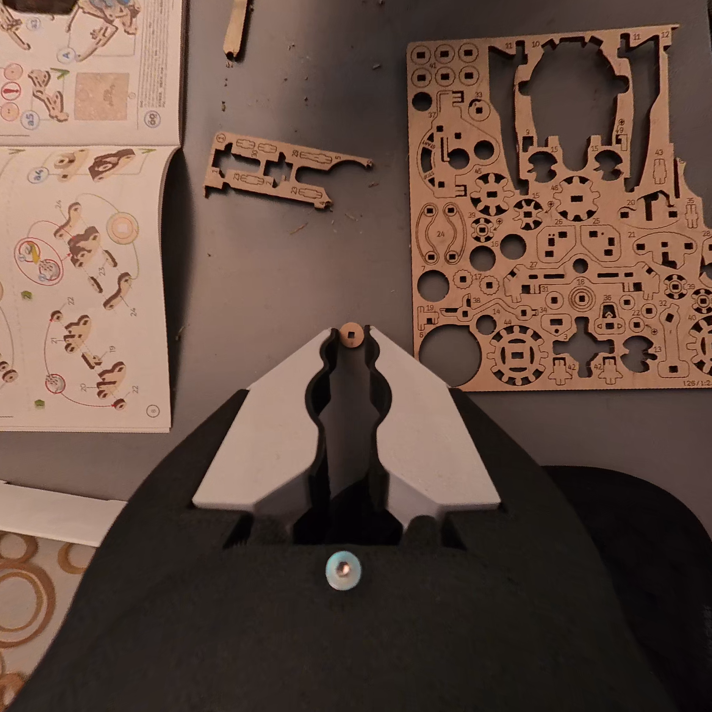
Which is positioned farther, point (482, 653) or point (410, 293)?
point (410, 293)

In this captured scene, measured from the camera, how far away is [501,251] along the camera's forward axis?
15.8cm

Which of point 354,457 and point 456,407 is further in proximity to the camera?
point 354,457

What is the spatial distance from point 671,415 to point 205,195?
0.261m

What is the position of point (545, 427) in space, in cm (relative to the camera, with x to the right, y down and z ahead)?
(9.4, 3.6, 15.2)

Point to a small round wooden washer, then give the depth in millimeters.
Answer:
(352, 335), 157 millimeters

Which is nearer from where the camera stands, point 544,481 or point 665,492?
point 544,481

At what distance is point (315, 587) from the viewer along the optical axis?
4.8 centimetres

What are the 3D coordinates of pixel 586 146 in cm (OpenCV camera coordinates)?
(11.9, -10.8, 15.9)

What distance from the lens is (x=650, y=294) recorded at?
153mm

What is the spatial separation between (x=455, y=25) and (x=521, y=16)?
35 mm

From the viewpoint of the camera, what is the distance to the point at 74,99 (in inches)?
6.37

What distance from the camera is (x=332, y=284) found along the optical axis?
0.517 feet

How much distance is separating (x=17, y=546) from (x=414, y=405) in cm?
20.8

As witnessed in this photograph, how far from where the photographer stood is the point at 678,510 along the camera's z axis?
0.139 meters

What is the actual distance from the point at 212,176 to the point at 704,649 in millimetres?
308

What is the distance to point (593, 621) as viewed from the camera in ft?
0.156

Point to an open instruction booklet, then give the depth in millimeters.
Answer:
(76,215), 144 millimeters

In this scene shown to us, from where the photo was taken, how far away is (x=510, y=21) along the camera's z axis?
0.541 ft

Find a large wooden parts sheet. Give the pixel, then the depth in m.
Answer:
[560, 215], 0.158 m
